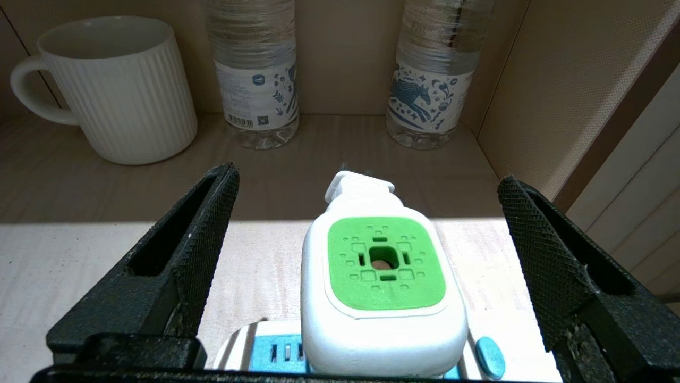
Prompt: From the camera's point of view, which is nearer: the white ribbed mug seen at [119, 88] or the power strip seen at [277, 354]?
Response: The power strip

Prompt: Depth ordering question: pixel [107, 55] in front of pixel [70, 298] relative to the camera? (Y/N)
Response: N

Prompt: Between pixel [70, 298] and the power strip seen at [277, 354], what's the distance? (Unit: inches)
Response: Around 6.3 in

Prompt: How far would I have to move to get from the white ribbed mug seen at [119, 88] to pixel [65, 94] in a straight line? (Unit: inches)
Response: Around 2.1 in

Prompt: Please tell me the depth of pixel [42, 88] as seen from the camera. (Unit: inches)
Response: Around 13.2 in

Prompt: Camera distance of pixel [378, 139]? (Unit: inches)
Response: Around 13.9 in

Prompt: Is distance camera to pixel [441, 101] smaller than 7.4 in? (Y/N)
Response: N

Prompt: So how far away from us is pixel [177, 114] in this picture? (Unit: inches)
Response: Around 12.1 in

